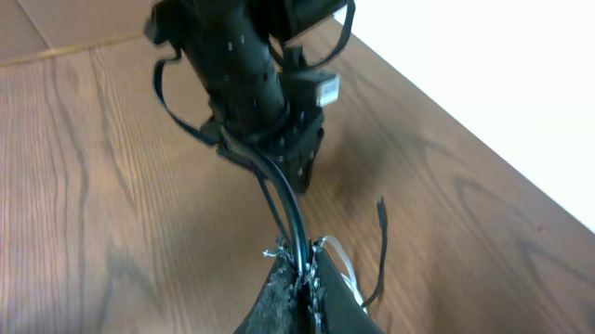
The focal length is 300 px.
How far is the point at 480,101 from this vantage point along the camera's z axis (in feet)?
1.566

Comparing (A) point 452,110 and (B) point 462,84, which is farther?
(A) point 452,110

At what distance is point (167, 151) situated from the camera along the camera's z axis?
0.466m

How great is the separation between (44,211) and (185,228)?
195 millimetres

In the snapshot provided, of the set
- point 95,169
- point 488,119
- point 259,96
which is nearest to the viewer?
point 259,96

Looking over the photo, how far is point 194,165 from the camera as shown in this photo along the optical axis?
452 millimetres

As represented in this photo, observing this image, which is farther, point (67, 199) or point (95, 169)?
point (95, 169)

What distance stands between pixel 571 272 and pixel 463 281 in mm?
141

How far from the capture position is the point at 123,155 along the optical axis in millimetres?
459

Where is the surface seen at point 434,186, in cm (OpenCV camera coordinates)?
(20.6, 3.1, 44.4)

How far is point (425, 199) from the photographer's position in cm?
43.1

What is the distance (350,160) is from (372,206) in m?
0.082

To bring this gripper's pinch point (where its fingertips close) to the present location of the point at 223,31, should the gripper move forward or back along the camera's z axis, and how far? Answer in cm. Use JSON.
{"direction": "forward", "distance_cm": 8.0}

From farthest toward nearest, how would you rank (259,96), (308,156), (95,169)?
(95,169), (308,156), (259,96)

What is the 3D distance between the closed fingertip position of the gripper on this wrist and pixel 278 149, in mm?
157

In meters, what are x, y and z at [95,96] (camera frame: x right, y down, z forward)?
(-0.359, -0.126, 0.537)

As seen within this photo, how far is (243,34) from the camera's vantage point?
182 millimetres

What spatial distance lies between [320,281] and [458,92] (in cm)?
53.4

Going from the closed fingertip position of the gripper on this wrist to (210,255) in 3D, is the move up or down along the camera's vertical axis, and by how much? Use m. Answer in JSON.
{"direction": "down", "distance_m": 0.076}

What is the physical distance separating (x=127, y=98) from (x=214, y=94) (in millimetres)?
409

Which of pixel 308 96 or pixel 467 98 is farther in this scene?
pixel 467 98

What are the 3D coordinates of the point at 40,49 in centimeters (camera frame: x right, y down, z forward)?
(-51.2, -23.4, 60.1)

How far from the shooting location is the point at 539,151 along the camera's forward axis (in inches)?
16.72

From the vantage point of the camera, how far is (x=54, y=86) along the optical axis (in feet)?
1.804

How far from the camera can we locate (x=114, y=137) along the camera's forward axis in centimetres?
48.0

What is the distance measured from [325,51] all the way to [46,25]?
0.553m

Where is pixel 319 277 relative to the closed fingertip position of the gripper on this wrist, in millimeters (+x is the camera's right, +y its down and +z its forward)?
(6, -6, -18)
